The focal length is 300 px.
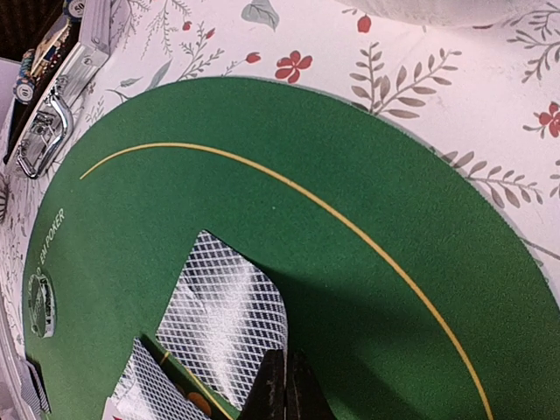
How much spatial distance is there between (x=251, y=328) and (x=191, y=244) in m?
0.047

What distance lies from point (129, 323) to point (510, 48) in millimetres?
224

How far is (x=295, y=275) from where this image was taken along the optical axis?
0.106 metres

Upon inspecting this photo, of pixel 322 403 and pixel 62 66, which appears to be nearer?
pixel 322 403

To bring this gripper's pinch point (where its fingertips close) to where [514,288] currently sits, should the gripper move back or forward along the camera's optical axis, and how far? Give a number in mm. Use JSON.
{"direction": "back", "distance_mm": 21}

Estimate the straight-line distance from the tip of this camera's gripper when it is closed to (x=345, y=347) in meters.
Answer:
0.021

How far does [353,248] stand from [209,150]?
0.253ft

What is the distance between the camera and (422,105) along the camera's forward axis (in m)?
0.094

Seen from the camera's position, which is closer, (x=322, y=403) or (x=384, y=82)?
(x=322, y=403)

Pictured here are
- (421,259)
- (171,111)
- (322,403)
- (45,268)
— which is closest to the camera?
(322,403)

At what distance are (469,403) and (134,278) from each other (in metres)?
0.163

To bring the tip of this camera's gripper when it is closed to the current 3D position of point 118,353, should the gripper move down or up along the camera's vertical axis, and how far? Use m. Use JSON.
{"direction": "down", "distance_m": 0.035}

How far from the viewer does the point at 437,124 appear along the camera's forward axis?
9.1 centimetres

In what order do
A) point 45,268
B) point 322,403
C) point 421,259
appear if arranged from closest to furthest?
point 322,403
point 421,259
point 45,268

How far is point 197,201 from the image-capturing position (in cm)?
13.0

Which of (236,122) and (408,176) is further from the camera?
(236,122)

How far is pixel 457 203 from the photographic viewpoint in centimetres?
8.4

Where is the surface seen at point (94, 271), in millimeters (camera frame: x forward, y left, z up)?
(166, 122, -41)

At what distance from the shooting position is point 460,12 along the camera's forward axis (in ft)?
0.278

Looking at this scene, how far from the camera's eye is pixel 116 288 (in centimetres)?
15.2

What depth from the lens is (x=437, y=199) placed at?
8.7 cm

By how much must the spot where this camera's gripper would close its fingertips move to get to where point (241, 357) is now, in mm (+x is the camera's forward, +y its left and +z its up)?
(14, 17, -7)

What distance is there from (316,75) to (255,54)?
0.119ft

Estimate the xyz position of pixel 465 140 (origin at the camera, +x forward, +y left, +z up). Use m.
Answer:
(0.086, -0.062, 0.023)

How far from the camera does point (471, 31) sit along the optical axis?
8.6cm

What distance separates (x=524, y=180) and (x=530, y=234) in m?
0.018

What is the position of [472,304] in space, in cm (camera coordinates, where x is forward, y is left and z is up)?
(7.8, -6.0, -3.1)
